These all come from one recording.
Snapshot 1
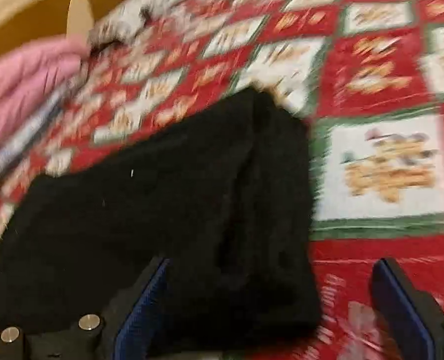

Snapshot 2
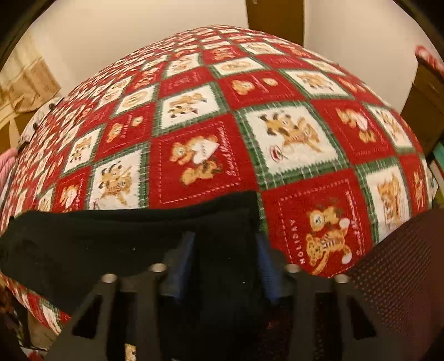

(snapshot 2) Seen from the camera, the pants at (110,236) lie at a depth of 13 centimetres.
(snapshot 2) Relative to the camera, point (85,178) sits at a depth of 18 centimetres.
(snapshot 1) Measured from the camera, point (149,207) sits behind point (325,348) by 5 centimetres.
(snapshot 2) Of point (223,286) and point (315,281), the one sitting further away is point (223,286).
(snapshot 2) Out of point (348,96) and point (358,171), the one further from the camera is point (348,96).
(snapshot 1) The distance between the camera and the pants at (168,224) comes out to 14 centimetres.
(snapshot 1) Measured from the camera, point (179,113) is 29 centimetres away.
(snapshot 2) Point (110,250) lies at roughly 13 centimetres from the camera.
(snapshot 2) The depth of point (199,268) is 11 centimetres.
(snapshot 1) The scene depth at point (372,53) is 23 centimetres.
